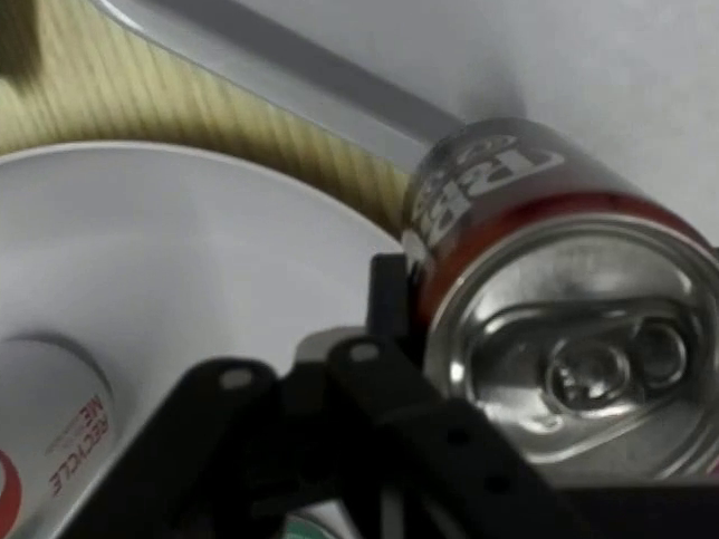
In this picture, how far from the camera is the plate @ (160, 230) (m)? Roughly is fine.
Seen from the camera, the plate @ (160, 230) lies at a depth of 0.28 m.
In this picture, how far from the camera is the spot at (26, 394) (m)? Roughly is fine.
Seen from the camera, the spot at (26, 394) lies at a depth of 0.26 m.
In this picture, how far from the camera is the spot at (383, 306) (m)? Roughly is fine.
Seen from the camera, the spot at (383, 306) lies at a depth of 0.14 m.
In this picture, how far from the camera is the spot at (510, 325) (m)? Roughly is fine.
Seen from the camera, the spot at (510, 325) lies at a depth of 0.14 m.
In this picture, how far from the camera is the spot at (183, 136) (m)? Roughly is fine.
Seen from the camera, the spot at (183, 136) lies at a depth of 0.27 m.
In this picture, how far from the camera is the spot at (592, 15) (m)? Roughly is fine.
Seen from the camera, the spot at (592, 15) lies at a depth of 0.24 m.
